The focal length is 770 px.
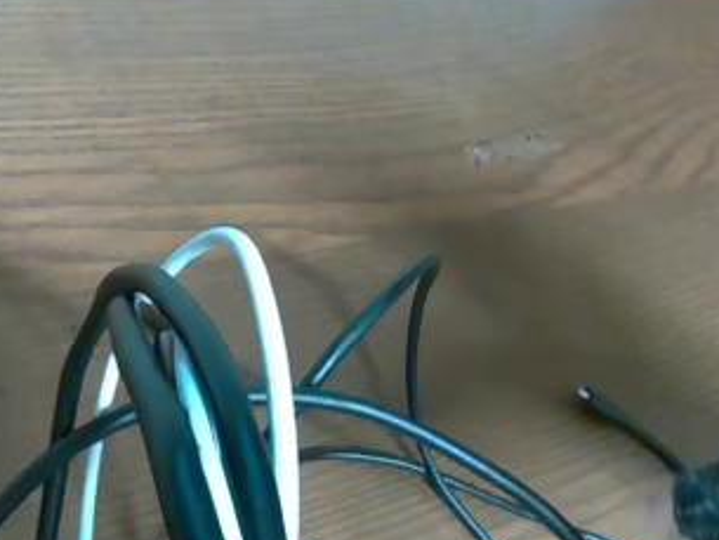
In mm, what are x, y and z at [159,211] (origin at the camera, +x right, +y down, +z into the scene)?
(-93, -27, 346)

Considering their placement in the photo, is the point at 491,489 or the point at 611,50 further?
the point at 611,50

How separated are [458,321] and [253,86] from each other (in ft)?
0.549

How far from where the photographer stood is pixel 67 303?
301mm

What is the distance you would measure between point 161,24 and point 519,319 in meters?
0.249

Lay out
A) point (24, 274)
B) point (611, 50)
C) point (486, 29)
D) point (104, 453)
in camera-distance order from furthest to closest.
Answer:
point (611, 50) > point (486, 29) > point (24, 274) > point (104, 453)

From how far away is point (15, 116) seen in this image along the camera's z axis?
1.104 feet

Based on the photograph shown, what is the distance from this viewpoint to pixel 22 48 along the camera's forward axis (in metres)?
0.360

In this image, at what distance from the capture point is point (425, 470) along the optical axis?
33.7cm

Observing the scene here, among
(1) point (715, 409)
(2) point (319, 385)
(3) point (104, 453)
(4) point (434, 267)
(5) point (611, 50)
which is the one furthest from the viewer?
(5) point (611, 50)

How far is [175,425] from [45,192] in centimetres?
27.9

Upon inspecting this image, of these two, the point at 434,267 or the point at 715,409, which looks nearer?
the point at 434,267

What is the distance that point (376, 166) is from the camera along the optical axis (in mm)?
430

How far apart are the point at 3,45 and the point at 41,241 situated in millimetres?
113

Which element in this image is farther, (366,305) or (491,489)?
(366,305)

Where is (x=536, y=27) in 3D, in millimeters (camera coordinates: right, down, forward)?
(125, -175, 589)

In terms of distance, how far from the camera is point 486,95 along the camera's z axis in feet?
1.687

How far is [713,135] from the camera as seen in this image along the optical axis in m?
0.620

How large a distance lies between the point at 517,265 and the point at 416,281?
72 millimetres

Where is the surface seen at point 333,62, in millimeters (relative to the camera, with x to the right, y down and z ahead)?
(-17, -122, 462)

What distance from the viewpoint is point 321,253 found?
379 mm

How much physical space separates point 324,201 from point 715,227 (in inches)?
11.78

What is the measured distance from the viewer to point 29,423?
26.8cm
